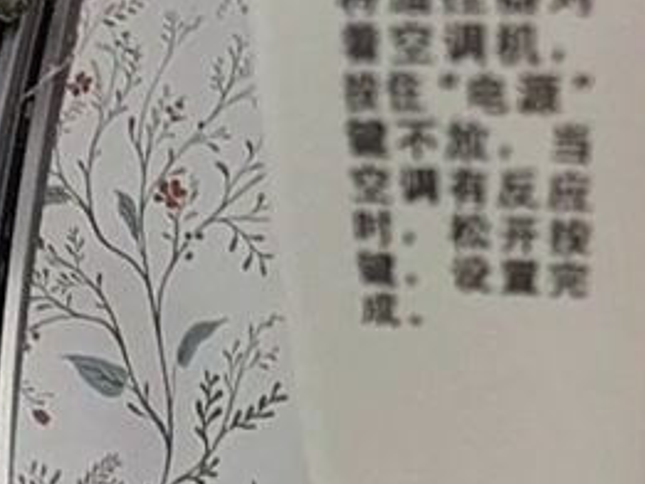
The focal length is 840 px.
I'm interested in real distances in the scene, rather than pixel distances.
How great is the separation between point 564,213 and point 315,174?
16mm

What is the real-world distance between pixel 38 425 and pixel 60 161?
0.135 m

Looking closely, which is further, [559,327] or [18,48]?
[18,48]

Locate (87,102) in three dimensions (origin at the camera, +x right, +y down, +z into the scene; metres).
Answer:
(-0.125, -0.072, 0.432)

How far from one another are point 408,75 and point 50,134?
40.7cm

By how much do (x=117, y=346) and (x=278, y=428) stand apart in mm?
81

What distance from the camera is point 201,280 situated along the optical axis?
1.236 ft

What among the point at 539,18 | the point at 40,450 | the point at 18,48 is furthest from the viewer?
the point at 18,48

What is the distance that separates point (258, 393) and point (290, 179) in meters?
0.303

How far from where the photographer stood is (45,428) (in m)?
0.348

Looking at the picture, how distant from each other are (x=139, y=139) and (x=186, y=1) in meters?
0.097

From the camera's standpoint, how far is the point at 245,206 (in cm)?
39.4

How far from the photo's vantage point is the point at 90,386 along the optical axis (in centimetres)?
35.6

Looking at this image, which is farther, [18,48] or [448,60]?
[18,48]

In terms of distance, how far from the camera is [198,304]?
37.1 cm

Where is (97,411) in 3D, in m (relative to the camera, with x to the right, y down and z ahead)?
(-0.098, 0.072, 0.350)

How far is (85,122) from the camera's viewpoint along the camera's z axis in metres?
0.426

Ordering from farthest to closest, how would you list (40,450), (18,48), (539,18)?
(18,48)
(40,450)
(539,18)

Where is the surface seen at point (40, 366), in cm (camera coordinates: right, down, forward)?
(-12.7, 5.5, 36.2)

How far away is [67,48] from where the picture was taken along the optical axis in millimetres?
453

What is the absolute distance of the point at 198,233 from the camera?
389mm

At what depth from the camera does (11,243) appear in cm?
39.7
